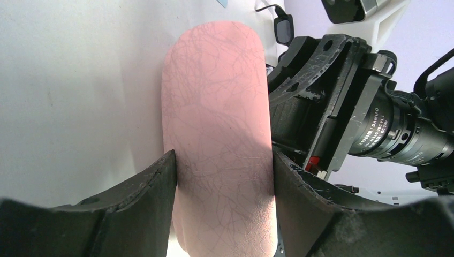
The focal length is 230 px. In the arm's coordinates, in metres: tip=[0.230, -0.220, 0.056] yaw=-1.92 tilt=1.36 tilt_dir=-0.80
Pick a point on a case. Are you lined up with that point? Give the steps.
Case: at (219, 134)
Where the gripper would land if lowered vertically: (225, 157)
Offset right in the image ~ -0.019 m
Offset up in the image ~ 0.011 m
Image right, in the arm's axes = (cos(yaw), sin(yaw)) = (cos(-1.92), sin(-1.92)) = (-0.342, -0.940)
Image up, in the arm's axes = (-sin(yaw), cos(yaw)) = (0.940, -0.342)
Move = offset right * image right + offset up * image up = -0.019 * (-0.342, -0.940) + 0.011 * (0.940, -0.342) = (0.017, 0.014) m
Goal = tip + move = (0.230, -0.220) + (0.017, 0.014) = (0.247, -0.206) m
Distance to move = sqrt(0.017**2 + 0.014**2) = 0.022 m
Lined up (within 0.02 m)? 0.022 >= 0.02, so no
